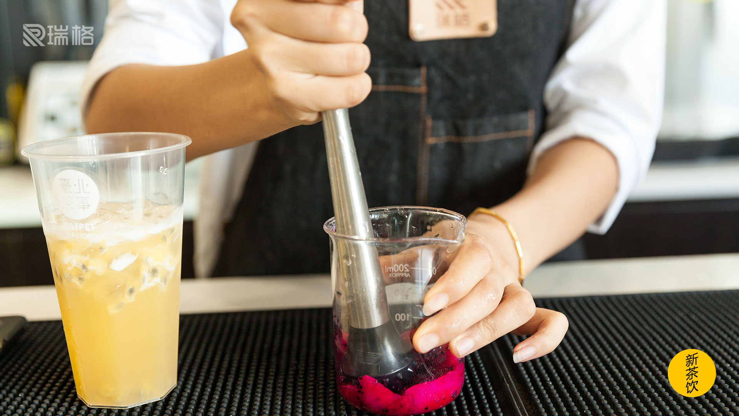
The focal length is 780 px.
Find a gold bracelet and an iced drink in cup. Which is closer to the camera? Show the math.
Gold bracelet: at (512, 236), depth ~ 54.3 cm
Iced drink in cup: at (115, 257), depth ~ 41.8 cm
Depths: 41.8 < 54.3
Closer: iced drink in cup
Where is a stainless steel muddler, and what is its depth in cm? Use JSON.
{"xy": [360, 262], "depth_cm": 41.3}
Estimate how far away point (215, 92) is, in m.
0.482
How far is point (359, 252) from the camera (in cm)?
41.0
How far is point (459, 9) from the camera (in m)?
0.662
